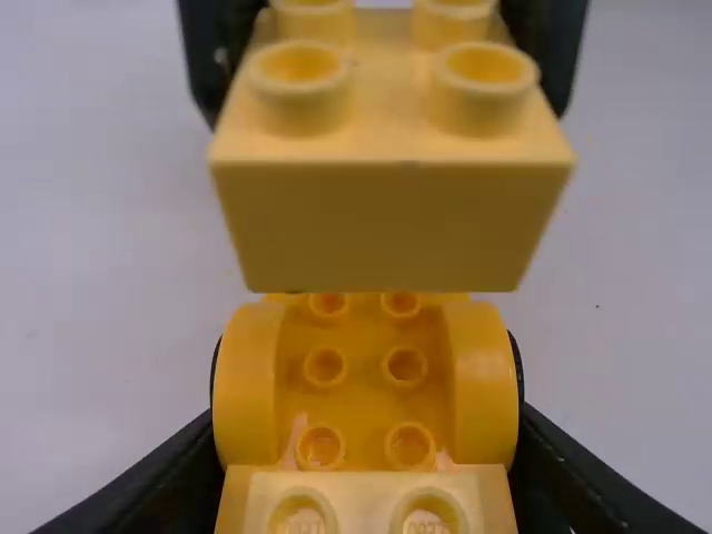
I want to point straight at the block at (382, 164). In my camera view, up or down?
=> Up.
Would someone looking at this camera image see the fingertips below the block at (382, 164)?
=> Yes.
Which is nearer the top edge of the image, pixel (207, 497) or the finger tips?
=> The finger tips.
